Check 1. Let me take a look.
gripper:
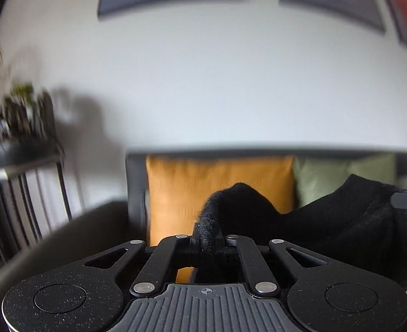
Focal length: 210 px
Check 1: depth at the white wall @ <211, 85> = 65.4 cm
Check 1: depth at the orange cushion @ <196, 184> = 50.1 cm
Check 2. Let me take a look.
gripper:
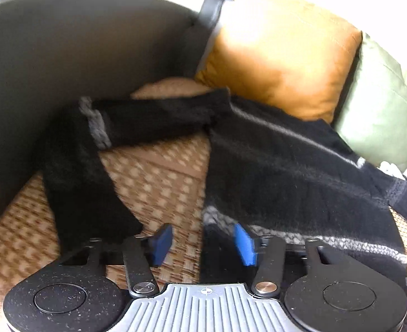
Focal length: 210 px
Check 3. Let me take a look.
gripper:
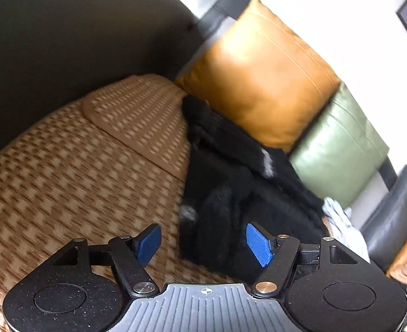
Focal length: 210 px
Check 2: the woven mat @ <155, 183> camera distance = 21.5 cm
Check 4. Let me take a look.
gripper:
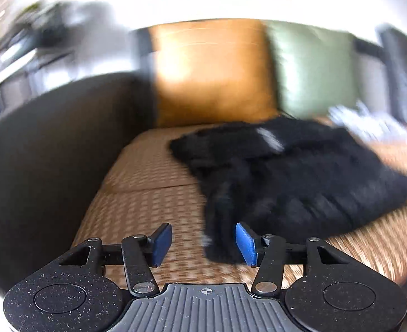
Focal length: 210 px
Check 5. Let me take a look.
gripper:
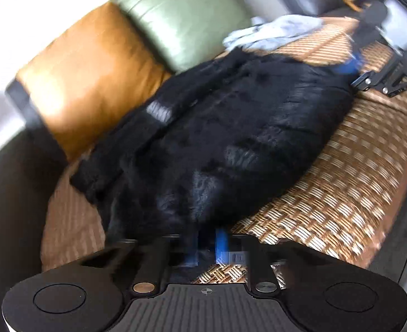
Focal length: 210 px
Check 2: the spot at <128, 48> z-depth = 35.6 cm
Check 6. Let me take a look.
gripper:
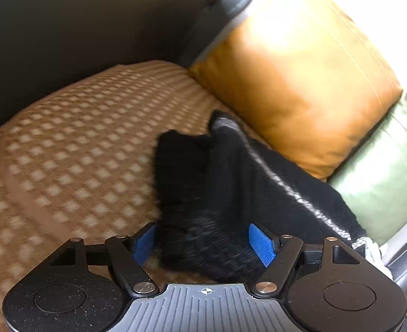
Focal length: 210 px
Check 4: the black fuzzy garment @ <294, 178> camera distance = 30.1 cm
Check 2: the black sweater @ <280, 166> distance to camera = 27.9 cm
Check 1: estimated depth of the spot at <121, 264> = 7.0 cm
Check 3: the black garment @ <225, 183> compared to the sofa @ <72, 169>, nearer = the sofa
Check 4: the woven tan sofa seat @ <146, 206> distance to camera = 31.5 cm
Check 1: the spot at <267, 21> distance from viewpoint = 60.1 cm
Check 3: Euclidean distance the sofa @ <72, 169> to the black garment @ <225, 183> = 19.6 cm
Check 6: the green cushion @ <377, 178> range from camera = 39.0 cm
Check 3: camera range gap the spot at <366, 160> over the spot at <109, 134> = 37.0 cm
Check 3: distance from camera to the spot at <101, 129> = 24.1 cm
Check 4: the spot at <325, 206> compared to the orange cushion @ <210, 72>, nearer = the spot at <325, 206>
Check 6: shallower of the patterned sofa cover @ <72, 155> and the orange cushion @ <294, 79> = the patterned sofa cover
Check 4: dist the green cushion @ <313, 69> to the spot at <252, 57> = 22.5 cm
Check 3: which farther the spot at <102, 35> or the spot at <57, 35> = the spot at <102, 35>
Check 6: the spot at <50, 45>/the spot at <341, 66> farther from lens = the spot at <341, 66>
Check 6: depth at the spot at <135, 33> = 28.1 cm
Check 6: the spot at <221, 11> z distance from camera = 41.1 cm
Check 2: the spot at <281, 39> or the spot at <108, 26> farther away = the spot at <281, 39>
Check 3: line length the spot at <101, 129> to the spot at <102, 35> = 17.1 cm
